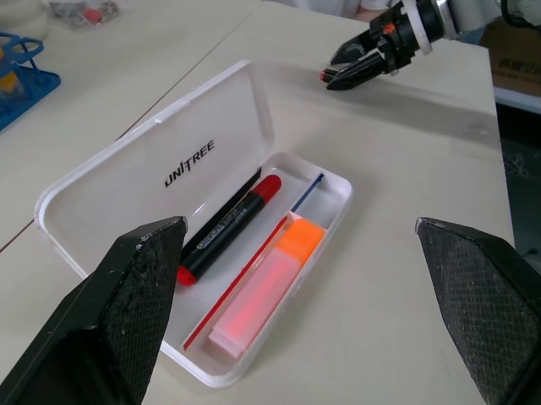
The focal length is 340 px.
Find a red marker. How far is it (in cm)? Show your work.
Position in the image: (231, 224)
Edge pixels: (220, 221), (236, 236)
Span in pixels = sqrt((236 - 220)**2 + (236 - 221)**2) = 22 px
Physical span ~ 1.7 cm
Depth = focal length * physical span / span in pixels = 340 * 1.7 / 22 = 26.3 cm
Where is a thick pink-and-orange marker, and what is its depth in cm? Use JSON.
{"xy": [268, 293], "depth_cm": 23.5}
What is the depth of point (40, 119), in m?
0.359
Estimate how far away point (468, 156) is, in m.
0.362
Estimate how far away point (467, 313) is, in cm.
7.7
